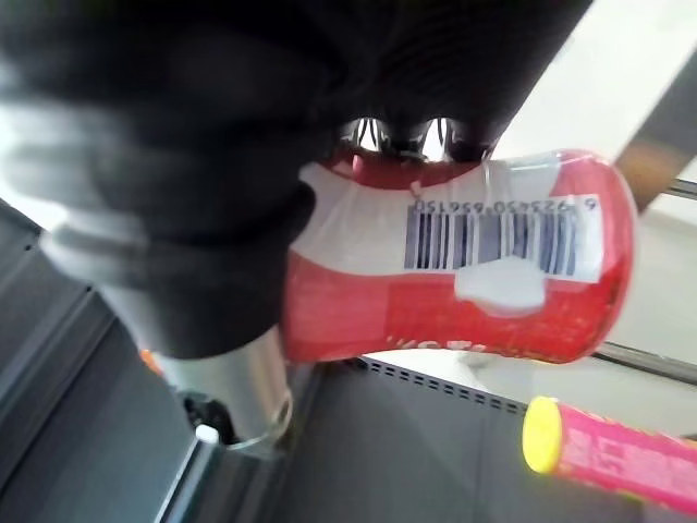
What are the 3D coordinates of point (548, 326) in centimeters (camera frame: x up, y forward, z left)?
(-1.4, 8.5, -5.4)

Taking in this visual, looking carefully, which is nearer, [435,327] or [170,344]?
[170,344]

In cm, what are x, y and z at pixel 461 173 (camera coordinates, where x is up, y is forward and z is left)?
(2.7, 9.0, -3.3)

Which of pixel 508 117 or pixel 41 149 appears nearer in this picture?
pixel 41 149

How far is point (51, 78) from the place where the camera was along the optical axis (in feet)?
0.12

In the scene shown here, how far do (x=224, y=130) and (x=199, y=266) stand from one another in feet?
0.07

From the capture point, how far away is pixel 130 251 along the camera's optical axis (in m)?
0.05

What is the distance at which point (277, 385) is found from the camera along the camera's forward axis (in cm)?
7.8

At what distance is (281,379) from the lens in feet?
0.26

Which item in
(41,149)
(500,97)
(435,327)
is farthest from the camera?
(435,327)

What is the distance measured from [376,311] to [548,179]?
5.6cm

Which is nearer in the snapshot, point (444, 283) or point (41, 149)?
point (41, 149)

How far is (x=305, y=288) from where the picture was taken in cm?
8.1

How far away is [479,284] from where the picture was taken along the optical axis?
8.4 cm

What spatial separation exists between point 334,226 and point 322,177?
0.01m

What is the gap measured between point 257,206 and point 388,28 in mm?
33

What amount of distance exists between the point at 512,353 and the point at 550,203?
42mm

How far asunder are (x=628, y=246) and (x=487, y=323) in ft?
0.12

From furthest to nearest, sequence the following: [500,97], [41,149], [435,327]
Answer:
[435,327] → [500,97] → [41,149]

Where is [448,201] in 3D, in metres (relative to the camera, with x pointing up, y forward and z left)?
(0.019, 0.087, -0.029)

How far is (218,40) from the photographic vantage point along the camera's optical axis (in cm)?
3.6

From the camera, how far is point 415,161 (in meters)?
0.10

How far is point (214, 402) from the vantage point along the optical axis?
0.07 metres
